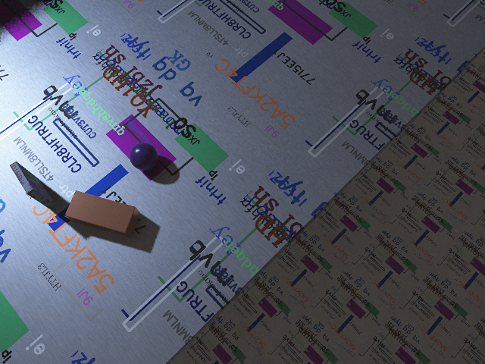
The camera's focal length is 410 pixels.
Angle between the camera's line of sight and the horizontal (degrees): 69
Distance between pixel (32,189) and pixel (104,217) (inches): 4
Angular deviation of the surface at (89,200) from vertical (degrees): 90
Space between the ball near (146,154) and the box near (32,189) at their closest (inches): 5
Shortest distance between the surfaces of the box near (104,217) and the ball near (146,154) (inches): 2
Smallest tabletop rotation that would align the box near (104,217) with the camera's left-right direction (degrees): 16
